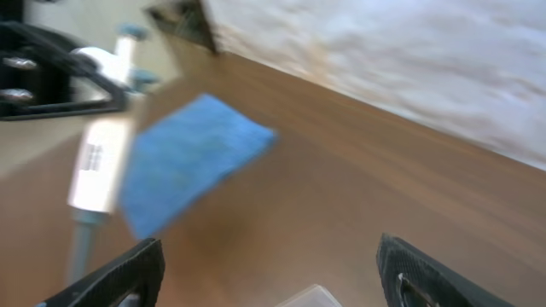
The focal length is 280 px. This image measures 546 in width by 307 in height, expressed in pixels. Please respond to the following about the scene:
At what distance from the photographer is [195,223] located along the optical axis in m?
0.462

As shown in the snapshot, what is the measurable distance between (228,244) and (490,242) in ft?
1.122

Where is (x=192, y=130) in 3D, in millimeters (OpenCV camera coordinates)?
(-183, -59, 650)

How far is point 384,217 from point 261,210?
18.4 centimetres

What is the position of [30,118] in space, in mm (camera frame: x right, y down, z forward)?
(-174, -27, 200)

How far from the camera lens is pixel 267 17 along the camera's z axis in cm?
67.1

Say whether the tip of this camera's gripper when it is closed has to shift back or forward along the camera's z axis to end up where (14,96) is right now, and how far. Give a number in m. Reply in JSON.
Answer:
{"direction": "forward", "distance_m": 0.097}

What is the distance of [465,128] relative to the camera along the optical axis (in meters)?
0.443

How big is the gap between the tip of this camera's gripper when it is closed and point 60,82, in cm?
21.8

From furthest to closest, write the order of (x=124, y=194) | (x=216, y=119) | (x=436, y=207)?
(x=216, y=119), (x=124, y=194), (x=436, y=207)

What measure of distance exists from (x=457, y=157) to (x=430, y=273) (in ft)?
1.433

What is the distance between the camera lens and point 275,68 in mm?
772

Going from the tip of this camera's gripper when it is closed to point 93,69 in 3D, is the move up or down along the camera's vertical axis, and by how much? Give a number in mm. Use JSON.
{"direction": "up", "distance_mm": 94}

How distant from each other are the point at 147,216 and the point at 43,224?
0.767ft

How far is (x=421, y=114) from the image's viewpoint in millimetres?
493

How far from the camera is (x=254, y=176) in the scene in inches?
19.88

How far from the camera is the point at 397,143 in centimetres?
47.9

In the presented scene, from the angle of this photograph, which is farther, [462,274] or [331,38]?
[331,38]

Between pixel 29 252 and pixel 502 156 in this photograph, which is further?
pixel 29 252

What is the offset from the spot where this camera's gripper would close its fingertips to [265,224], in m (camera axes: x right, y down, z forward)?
(-0.009, 0.076, 0.329)

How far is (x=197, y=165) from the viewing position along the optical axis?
55.7 centimetres

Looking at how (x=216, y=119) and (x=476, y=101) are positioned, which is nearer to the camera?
(x=476, y=101)

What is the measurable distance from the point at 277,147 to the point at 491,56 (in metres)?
0.350

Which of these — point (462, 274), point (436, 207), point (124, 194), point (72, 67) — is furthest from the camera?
point (124, 194)

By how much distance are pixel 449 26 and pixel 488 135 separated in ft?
0.568

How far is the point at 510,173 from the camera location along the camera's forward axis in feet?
1.286

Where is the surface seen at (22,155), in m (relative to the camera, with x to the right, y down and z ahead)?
(-0.681, 0.001, 0.760)
